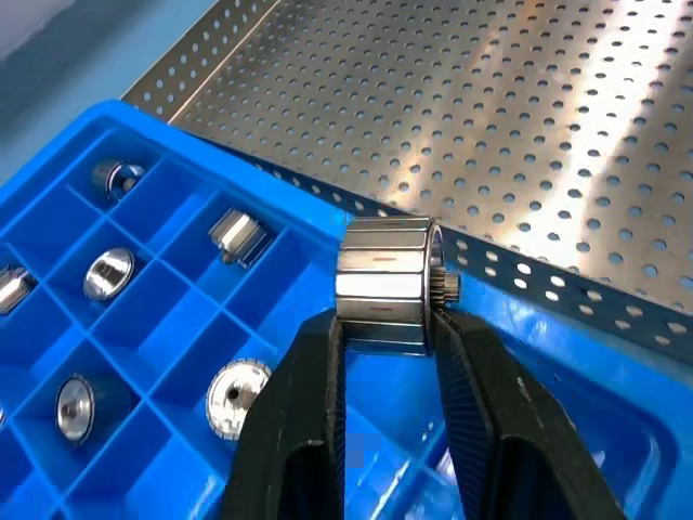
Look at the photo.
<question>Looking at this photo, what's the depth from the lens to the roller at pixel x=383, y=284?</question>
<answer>94mm</answer>
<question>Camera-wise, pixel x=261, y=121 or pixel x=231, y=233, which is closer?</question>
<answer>pixel x=231, y=233</answer>
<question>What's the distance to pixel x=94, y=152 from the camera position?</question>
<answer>273mm</answer>
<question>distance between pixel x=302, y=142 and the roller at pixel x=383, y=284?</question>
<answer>268mm</answer>
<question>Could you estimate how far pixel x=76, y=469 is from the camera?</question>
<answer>195mm</answer>
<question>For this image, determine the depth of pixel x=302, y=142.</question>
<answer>338mm</answer>
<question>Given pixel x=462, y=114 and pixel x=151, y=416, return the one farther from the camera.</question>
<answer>pixel x=462, y=114</answer>
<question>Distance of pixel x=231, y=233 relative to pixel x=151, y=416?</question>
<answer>95mm</answer>
